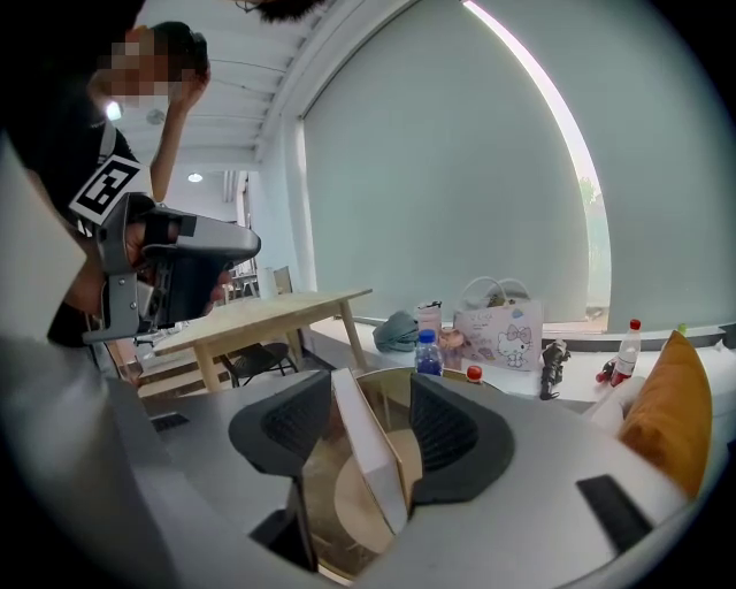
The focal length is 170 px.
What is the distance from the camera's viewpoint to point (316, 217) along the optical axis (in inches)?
56.51

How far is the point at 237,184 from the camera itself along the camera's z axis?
4901 millimetres

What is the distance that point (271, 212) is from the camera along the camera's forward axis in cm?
175.2

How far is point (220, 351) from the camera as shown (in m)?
0.39

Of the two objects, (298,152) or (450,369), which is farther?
(298,152)

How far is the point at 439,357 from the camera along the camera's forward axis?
1.252 ft

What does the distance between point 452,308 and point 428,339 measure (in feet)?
1.56

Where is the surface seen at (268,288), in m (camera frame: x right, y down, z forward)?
(-0.783, -0.017, 1.240)

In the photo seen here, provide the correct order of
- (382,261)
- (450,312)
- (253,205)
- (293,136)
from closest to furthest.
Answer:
1. (450,312)
2. (382,261)
3. (293,136)
4. (253,205)

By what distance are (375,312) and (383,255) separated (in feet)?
1.27

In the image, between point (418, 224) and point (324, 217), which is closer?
point (418, 224)

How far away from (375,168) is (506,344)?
3.526 feet

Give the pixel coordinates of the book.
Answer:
(372,450)

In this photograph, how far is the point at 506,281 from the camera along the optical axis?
1.853ft

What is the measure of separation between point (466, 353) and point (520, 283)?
0.34 metres

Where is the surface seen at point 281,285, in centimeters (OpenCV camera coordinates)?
(-95.8, -4.9, 177.0)

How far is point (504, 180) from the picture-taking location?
492 mm

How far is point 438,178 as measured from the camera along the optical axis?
0.67 meters
